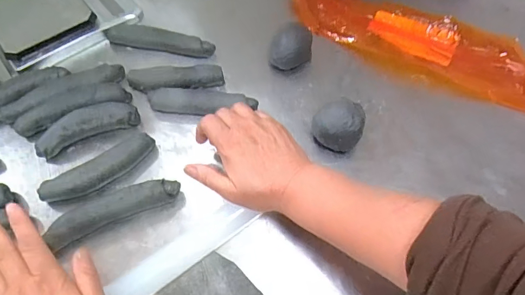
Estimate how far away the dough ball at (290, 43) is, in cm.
53.5
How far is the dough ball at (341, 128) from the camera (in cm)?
46.9
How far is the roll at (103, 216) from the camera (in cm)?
42.5
